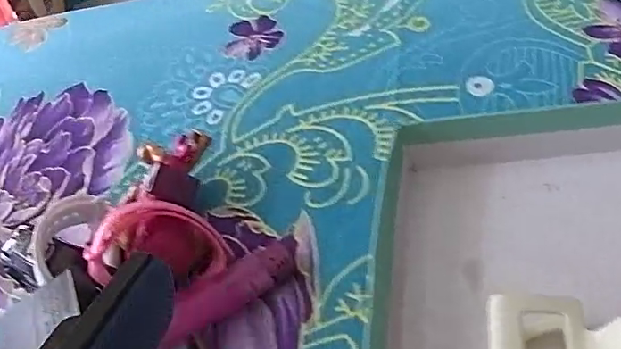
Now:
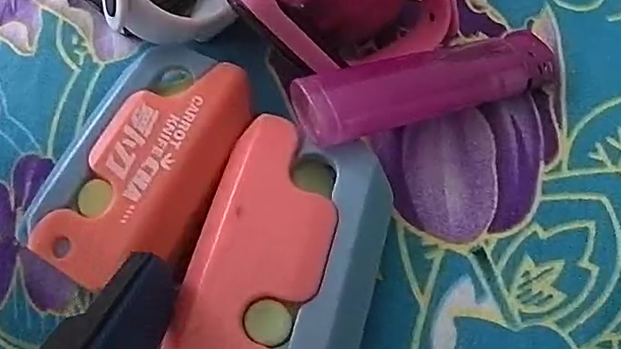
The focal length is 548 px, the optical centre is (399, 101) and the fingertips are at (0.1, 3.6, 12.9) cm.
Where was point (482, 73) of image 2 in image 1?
[239, 284]
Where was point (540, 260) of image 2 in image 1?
out of view
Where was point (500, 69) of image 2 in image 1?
[252, 277]
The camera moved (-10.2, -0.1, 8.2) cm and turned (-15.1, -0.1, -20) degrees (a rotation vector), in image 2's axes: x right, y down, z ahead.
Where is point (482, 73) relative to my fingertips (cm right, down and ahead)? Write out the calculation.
In image 1: (239, 284)
Lens distortion: large, but it has little effect on this depth
With the camera's turn undone = (239, 284) rotated by (15.1, 0.1, 20) degrees = (219, 74)
Disparity in x = 219 - 482 = -263 px
Pixels from centre = 219 - 399 = -180 px
Depth = (focal length * move right - pixels from centre * move ahead) / disparity = (548 * (-10.2) - (-180) * 8.2) / (-263) = (-5589.6 - (-1476)) / (-263) = -4113.6 / (-263) = 15.6 cm
Right of the camera = (x - centre x) * depth / focal length = (482 - 399) * 15.6 / 548 = 2.4 cm
Down from the camera = (y - centre y) * depth / focal length = (73 - 101) * 15.6 / 548 = -0.8 cm
Offset = (right, down, depth) - fingertips = (2.4, -0.8, 15.6) - (0.1, 3.6, 12.9) = (2.3, -4.4, 2.7) cm
Between the fingers? no
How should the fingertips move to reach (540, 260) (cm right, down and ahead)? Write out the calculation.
In image 1: out of view, so can't triangulate
Depth ≈ 13.7 cm
Right of the camera ≈ 3.7 cm
Down from the camera ≈ 4.2 cm
Offset = (right, down, depth) - fingertips = (3.7, 4.2, 13.7) - (0.1, 3.6, 12.9) = (3.6, 0.6, 0.8) cm
Between the fingers? maybe
